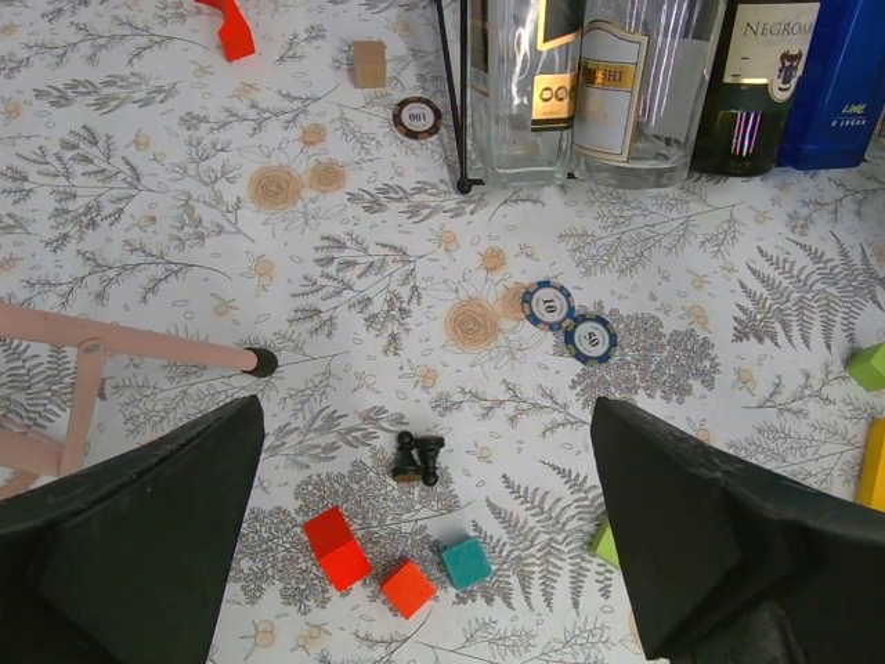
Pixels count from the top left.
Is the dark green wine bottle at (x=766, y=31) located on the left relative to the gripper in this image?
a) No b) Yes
a
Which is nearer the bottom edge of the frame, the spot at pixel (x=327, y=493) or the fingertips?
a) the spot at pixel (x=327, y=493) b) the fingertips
a
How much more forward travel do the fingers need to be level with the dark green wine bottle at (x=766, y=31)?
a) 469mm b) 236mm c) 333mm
c
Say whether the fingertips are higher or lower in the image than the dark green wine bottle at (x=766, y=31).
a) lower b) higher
a
